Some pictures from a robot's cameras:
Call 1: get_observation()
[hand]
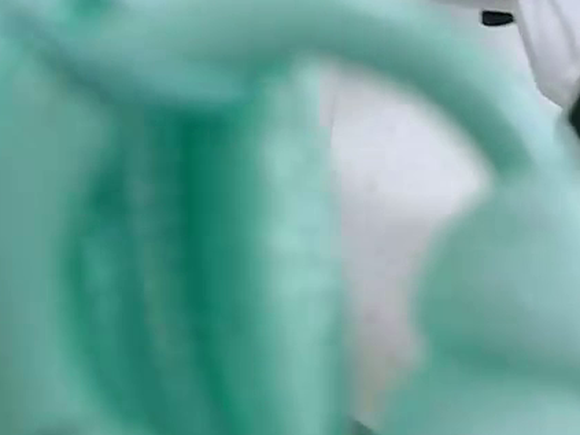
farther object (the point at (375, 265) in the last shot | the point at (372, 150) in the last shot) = The point at (372, 150) in the last shot
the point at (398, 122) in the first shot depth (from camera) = 35.4 centimetres
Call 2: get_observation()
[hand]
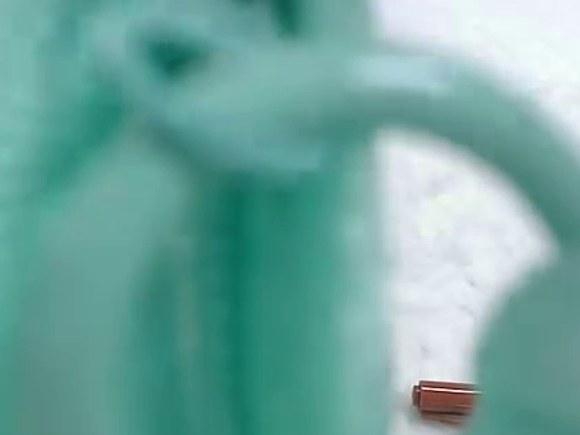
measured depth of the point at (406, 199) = 29.6 centimetres
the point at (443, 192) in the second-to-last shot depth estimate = 31.7 centimetres
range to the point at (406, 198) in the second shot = 29.7 centimetres
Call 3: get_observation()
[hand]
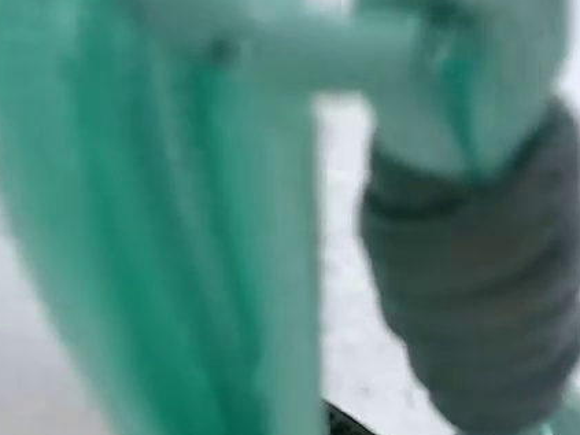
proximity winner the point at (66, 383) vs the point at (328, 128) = The point at (66, 383)
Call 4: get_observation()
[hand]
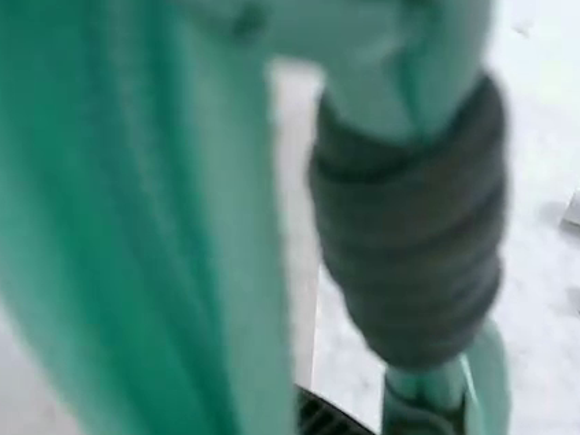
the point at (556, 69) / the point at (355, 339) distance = 23.6 centimetres
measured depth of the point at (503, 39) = 41.9 centimetres
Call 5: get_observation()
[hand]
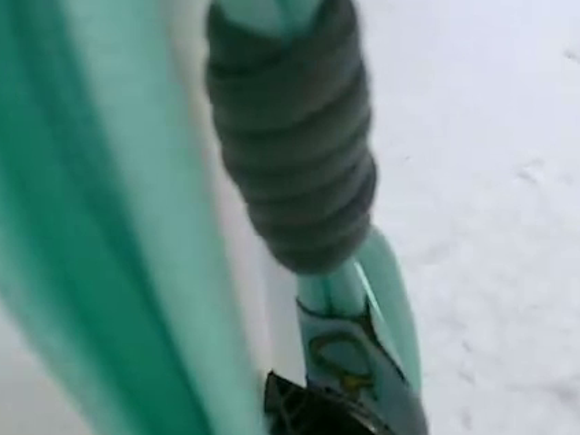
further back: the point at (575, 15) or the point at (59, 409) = The point at (575, 15)
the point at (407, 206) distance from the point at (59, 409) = 19.6 centimetres
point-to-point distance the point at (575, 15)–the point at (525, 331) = 27.5 centimetres
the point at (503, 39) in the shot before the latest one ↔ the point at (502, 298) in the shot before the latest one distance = 20.9 centimetres
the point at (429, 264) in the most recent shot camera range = 30.3 centimetres
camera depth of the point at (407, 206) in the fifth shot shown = 33.1 centimetres
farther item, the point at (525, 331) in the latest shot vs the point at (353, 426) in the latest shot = The point at (525, 331) in the latest shot
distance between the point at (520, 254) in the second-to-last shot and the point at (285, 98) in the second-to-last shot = 16.6 centimetres
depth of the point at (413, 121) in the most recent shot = 37.8 centimetres
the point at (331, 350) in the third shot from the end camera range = 27.3 centimetres
